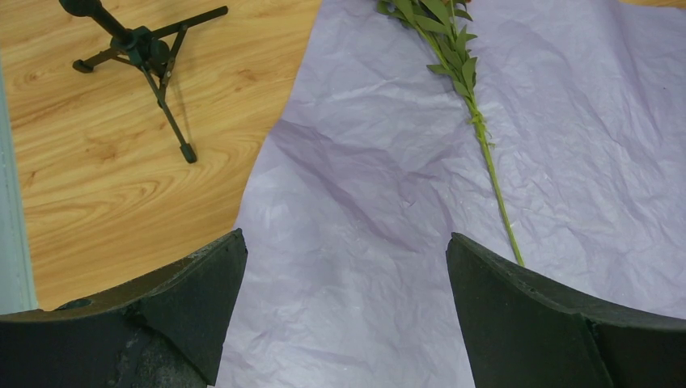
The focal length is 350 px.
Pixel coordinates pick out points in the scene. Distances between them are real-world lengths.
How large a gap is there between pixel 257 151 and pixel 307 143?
2.59 inches

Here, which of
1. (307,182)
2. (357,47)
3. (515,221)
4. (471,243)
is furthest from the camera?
(357,47)

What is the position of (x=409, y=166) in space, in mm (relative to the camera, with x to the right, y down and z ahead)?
(63, -32, 366)

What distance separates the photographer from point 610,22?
37.4 centimetres

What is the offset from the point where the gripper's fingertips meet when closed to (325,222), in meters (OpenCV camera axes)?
(-0.020, 0.006, 0.168)

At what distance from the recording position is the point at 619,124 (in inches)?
14.04

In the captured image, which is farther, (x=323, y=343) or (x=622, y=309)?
(x=323, y=343)

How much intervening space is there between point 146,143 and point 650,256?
0.542m

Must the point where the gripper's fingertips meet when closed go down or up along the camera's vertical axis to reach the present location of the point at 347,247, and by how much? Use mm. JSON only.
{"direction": "down", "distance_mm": 28}

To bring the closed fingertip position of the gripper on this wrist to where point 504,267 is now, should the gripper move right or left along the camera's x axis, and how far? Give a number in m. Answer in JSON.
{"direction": "right", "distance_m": 0.047}

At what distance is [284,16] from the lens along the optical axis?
0.413 meters

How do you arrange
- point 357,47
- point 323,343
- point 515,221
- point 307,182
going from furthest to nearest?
point 357,47
point 515,221
point 307,182
point 323,343

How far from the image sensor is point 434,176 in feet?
1.181

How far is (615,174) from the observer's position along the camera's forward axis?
35.0 cm

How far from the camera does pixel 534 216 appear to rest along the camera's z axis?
0.350 meters

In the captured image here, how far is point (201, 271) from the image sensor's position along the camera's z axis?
0.102m

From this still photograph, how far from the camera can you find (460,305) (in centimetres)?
13.0

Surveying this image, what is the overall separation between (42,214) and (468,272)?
18.49 inches

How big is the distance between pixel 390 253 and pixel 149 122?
1.022ft

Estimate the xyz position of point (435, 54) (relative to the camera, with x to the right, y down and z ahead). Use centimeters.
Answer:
(9.7, -16.0, 39.0)

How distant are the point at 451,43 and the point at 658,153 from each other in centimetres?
23.9

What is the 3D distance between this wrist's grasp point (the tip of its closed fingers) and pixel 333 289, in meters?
0.168

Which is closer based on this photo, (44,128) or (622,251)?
(622,251)

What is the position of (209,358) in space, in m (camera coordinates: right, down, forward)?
(-0.044, 0.051, 0.109)

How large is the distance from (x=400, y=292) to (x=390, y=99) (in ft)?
0.676

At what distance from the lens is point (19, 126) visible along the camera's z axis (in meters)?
0.409
